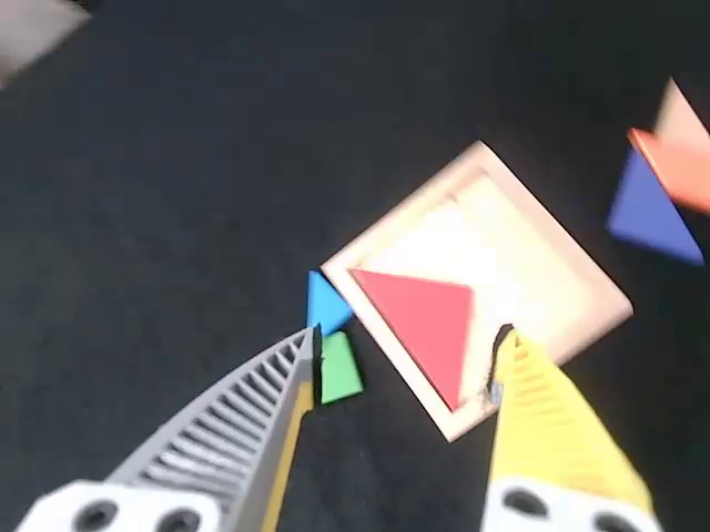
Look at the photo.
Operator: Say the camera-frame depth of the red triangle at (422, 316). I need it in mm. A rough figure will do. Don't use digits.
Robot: two hundred ninety millimetres
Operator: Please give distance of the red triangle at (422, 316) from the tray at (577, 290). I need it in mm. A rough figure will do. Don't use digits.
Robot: eighty-seven millimetres
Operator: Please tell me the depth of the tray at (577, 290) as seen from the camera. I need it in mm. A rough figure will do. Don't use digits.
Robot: two hundred eighty-two millimetres
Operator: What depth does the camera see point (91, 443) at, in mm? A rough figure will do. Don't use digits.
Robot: three hundred twenty-five millimetres
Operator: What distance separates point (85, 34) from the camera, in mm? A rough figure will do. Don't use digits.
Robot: three hundred ninety millimetres
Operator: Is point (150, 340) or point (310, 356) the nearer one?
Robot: point (310, 356)
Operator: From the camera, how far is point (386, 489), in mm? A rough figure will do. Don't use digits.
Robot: two hundred eighty-three millimetres
